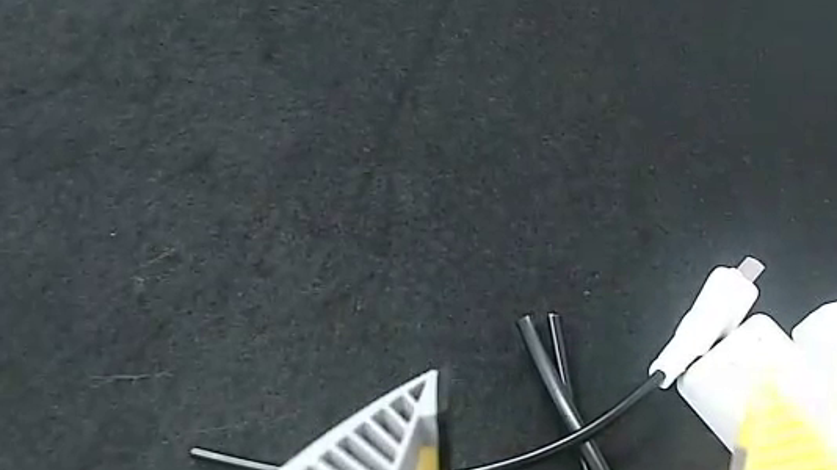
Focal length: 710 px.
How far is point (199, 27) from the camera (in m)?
0.253
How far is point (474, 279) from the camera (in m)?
0.218
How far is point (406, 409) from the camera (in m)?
0.114
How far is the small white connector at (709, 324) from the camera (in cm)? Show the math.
Physical size ≈ 1.2 cm
Opposite edges: (688, 310), (725, 334)
Size in pixels = √((725 − 688)² + (334 − 310)²) = 44 px
Depth = focal length × physical size / size in pixels = 710 × 1.2 / 44 = 19.4 cm
